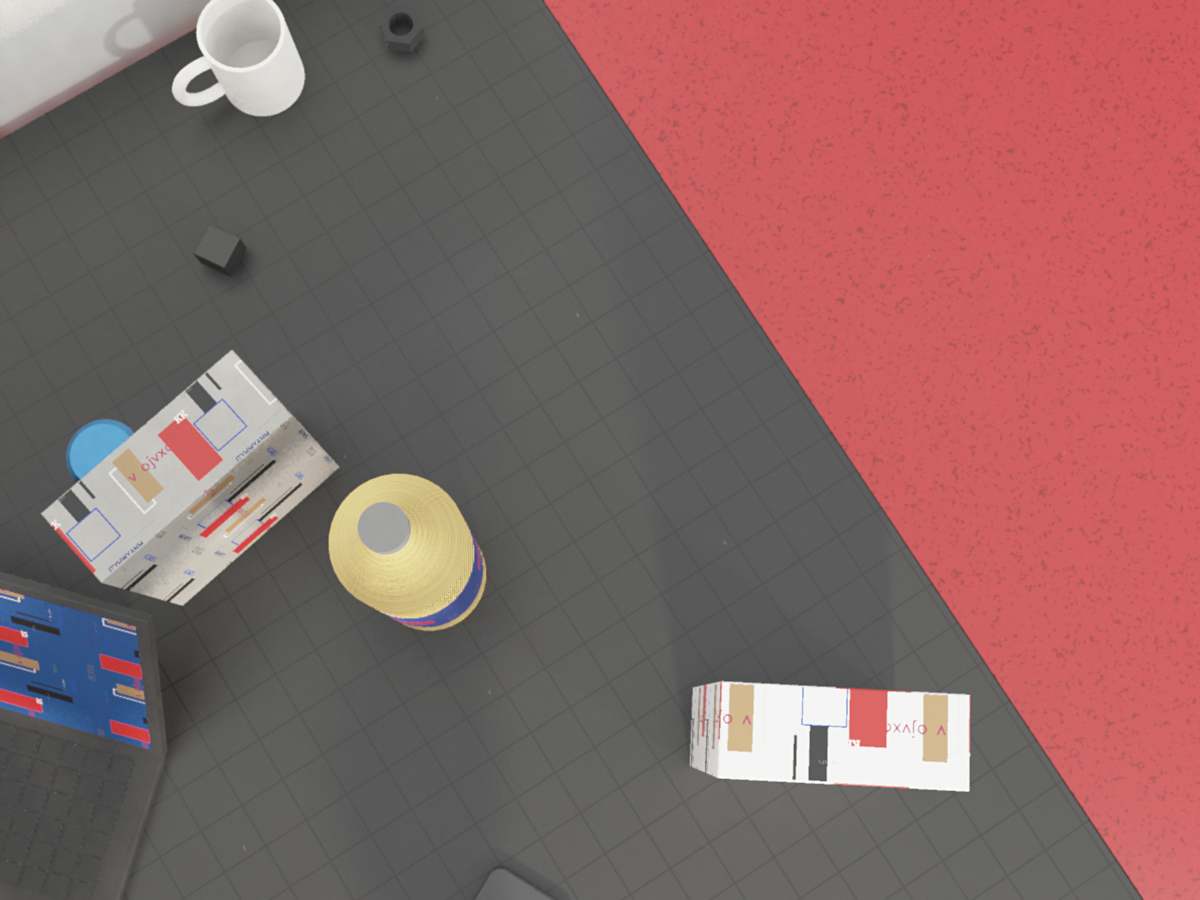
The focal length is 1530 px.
the bottle located at 407,552 camera range = 0.93 meters
estimated depth of the spot at pixel 449,441 = 1.23 meters
Euclidean the mug located at 245,46–the bottle located at 407,552 = 0.56 meters
the box located at 191,487 → the spot at pixel 1151,110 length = 1.73 meters
